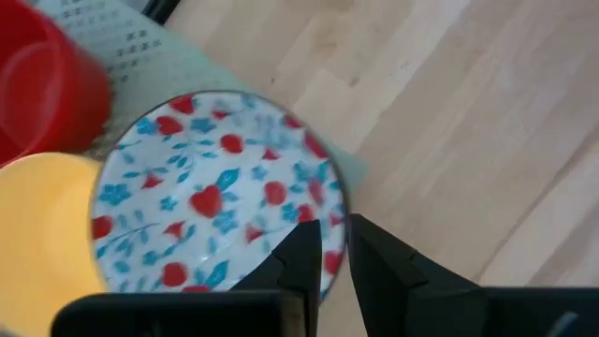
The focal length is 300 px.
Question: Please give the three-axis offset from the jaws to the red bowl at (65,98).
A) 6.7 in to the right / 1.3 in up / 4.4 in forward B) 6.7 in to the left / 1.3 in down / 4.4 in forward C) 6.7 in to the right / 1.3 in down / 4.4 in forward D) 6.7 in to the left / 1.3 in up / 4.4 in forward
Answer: D) 6.7 in to the left / 1.3 in up / 4.4 in forward

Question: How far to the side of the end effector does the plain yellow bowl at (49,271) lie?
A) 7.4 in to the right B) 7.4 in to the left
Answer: B) 7.4 in to the left

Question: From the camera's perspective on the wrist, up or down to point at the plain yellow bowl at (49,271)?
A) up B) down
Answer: B) down

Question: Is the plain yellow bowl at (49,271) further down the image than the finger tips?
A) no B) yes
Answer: B) yes

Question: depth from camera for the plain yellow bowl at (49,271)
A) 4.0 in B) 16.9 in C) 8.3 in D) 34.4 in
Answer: C) 8.3 in

